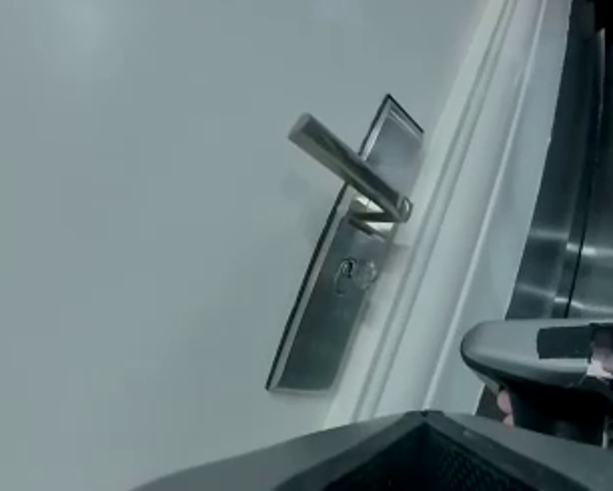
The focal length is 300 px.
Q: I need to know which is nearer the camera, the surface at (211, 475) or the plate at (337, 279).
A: The surface at (211, 475)
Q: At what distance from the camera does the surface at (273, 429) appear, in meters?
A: ~0.287 m
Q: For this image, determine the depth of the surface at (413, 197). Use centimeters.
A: ~34.5 cm
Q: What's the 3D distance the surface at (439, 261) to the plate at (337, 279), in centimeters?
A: ~12.8 cm
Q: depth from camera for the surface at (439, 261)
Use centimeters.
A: ~33.1 cm
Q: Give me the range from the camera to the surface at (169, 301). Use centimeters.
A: ~24.5 cm
